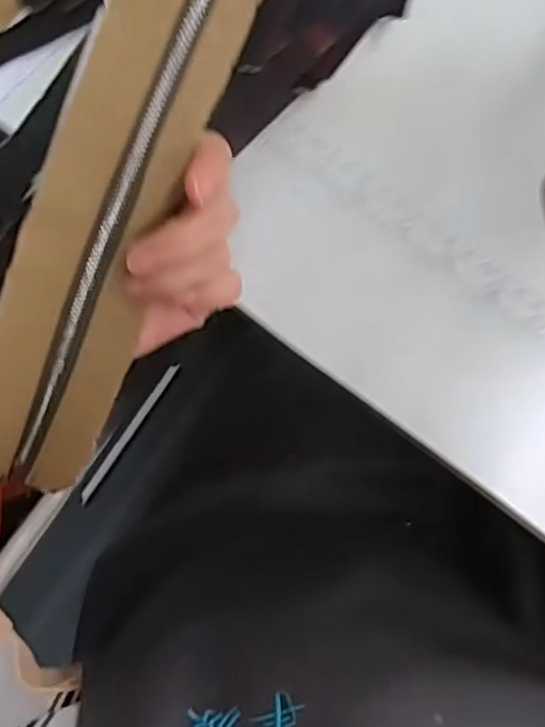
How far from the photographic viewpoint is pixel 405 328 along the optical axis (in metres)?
0.315

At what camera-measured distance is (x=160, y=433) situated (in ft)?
3.511

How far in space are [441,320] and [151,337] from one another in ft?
0.435

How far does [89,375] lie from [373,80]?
0.189 metres

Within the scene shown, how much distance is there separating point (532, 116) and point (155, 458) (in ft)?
2.822

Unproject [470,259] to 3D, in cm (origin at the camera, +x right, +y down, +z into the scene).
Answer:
(9.4, -4.9, 31.4)

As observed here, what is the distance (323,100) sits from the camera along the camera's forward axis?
1.037ft

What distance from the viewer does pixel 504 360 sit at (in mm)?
311

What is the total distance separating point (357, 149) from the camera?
31.8 centimetres

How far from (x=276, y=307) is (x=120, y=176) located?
101 millimetres

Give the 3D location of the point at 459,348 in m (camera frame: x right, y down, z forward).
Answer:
(0.087, -0.008, 0.312)

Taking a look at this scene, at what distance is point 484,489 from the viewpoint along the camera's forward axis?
0.309 meters

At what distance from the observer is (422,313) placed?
0.314 m

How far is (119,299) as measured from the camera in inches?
10.95

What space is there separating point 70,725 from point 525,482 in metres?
0.211

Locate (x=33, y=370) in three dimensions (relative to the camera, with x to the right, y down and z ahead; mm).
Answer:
(-96, 2, 277)

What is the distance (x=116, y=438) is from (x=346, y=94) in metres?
0.808

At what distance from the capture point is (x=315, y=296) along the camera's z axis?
0.320 meters
